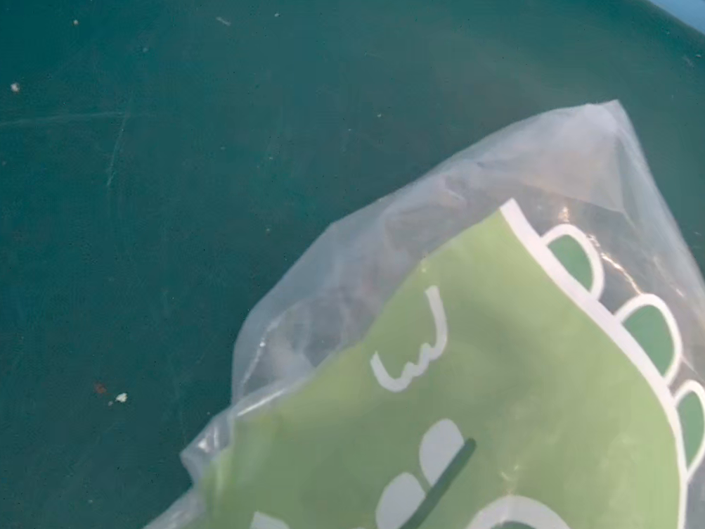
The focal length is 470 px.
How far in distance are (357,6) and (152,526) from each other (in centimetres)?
23.2

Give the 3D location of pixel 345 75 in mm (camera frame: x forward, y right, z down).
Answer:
(240, -1, -88)

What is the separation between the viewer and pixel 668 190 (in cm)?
23.2

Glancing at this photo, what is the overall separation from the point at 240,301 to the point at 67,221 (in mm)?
68

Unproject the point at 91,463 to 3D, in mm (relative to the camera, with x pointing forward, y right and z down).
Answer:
(182, -81, 61)

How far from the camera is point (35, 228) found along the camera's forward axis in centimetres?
20.7

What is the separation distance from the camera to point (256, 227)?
0.21 metres

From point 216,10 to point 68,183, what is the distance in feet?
0.33

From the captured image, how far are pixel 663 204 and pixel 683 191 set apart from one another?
0.062ft

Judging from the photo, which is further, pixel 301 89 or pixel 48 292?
pixel 301 89

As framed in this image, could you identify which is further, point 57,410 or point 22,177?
point 22,177

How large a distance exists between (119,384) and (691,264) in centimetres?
26.1

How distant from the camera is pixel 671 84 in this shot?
10.24 inches

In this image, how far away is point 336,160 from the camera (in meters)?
0.22

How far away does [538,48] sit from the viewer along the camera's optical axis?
25.9 centimetres

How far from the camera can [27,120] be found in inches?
8.67

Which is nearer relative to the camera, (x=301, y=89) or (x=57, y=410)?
(x=57, y=410)

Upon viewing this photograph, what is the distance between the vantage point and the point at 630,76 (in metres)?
0.26

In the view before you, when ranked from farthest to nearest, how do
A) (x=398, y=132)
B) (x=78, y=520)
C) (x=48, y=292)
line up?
1. (x=398, y=132)
2. (x=48, y=292)
3. (x=78, y=520)

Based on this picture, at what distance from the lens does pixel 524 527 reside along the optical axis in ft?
0.49

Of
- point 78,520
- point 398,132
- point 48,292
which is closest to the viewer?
point 78,520

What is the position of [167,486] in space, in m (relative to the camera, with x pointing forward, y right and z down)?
(0.180, -0.058, 0.069)

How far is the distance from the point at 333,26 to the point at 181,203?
0.11 metres
